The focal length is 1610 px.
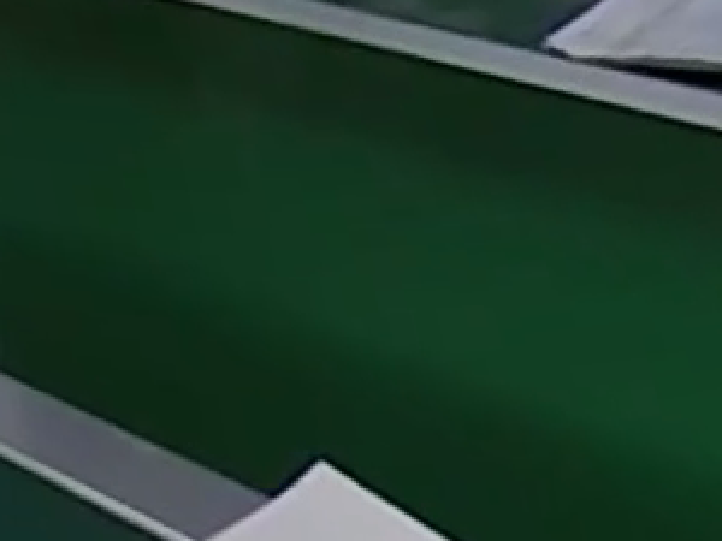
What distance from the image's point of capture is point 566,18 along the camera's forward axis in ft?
3.39

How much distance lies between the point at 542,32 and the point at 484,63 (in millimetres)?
61

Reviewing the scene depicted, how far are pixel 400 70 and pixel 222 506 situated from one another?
455 millimetres

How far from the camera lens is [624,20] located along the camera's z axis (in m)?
1.04

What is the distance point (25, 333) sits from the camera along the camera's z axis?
920mm

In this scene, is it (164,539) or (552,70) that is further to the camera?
(552,70)

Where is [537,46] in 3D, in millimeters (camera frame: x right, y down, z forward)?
(109, -137, 988)

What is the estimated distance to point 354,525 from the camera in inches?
22.89

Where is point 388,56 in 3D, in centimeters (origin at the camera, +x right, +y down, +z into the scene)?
(1.7, -13.3, 99.6)

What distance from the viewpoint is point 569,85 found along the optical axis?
0.93 metres

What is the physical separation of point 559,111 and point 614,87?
0.04 m

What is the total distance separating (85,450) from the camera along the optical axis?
2.093 ft

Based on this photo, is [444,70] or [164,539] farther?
[444,70]

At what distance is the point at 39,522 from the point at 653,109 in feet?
1.44

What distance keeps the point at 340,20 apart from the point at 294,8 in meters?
0.04

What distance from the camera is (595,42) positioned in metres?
0.99

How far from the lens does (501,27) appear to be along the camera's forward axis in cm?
102.8

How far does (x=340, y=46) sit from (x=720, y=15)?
0.809 ft

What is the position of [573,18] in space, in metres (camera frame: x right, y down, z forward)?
(0.136, -0.162, 1.029)

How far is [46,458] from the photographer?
640mm
